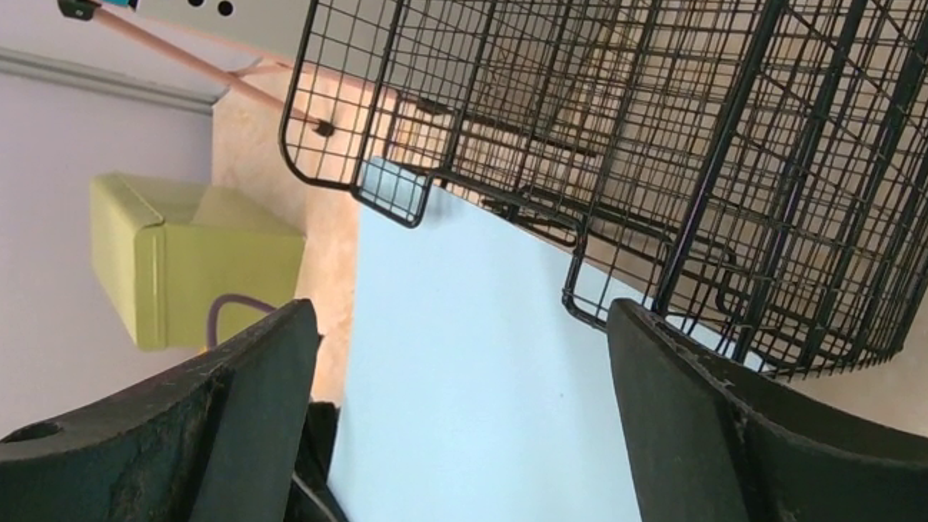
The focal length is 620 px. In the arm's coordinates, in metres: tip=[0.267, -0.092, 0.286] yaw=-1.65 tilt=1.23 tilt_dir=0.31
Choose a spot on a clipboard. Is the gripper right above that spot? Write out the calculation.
Clipboard: pixel (486, 409)
Spot straight below the gripper: (836, 331)
Error right in the picture ≈ -0.104 m
Error up in the picture ≈ -0.037 m
Picture right, in the arm's axes = (cos(yaw), sin(yaw)) = (cos(-1.65), sin(-1.65)) = (-0.079, -0.997)
Picture up, in the arm's axes = (-sin(yaw), cos(yaw)) = (0.997, -0.079)
Move = error right × picture right + error up × picture up = -0.104 × (-0.079, -0.997) + (-0.037) × (0.997, -0.079) = (-0.029, 0.107) m
Target = tip + move = (0.267, -0.092) + (-0.029, 0.107) = (0.238, 0.015) m
Length of the move = √((-0.029)² + 0.107²) = 0.111 m
Lined up (within 0.02 m)? 0.111 ≥ 0.02, so no
